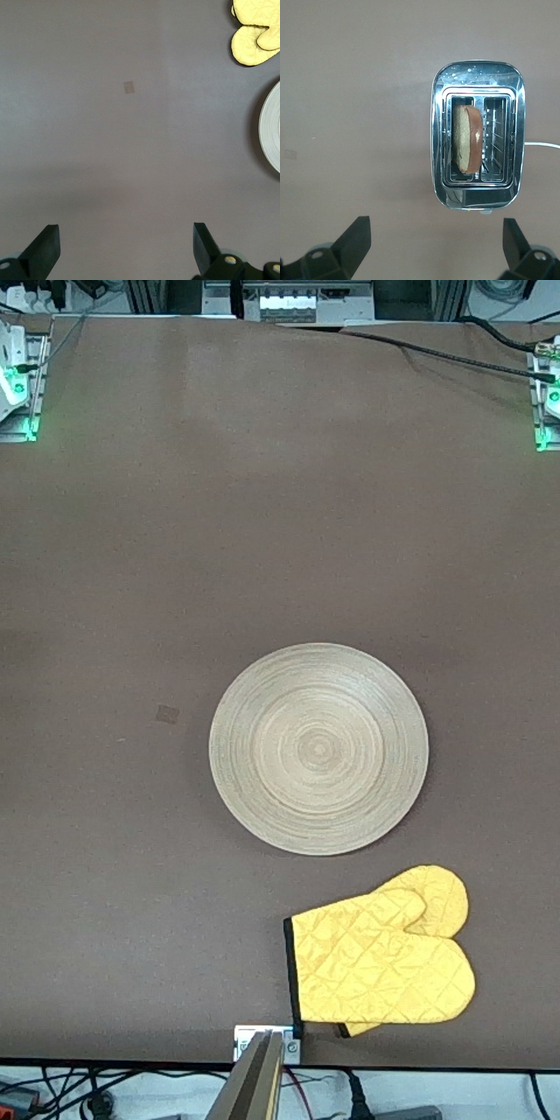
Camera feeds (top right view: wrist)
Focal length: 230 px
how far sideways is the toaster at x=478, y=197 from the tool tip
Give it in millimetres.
54 mm to the right
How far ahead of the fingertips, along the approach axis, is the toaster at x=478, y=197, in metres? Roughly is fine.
0.21 m
